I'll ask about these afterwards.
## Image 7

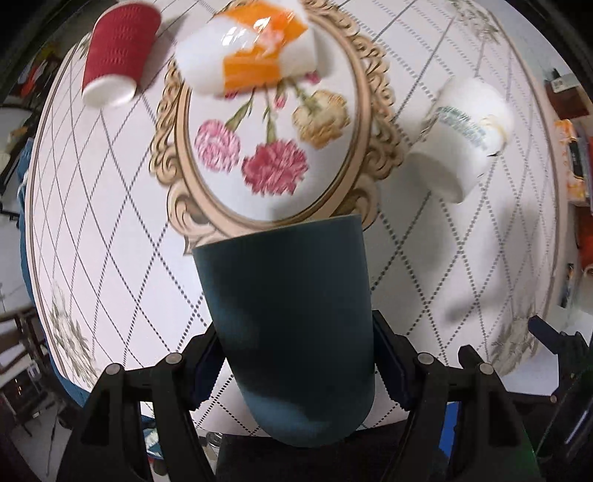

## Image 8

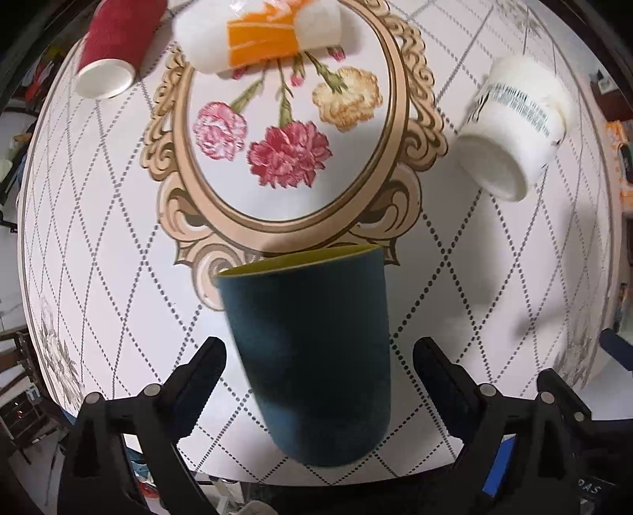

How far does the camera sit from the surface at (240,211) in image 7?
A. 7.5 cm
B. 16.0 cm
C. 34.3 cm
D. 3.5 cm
B
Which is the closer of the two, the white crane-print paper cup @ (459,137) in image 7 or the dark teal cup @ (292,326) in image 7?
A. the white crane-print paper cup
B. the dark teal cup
B
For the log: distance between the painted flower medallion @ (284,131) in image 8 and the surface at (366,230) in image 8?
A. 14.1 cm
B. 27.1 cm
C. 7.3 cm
C
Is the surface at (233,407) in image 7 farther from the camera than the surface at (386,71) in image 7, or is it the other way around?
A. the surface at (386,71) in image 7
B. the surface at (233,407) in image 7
B
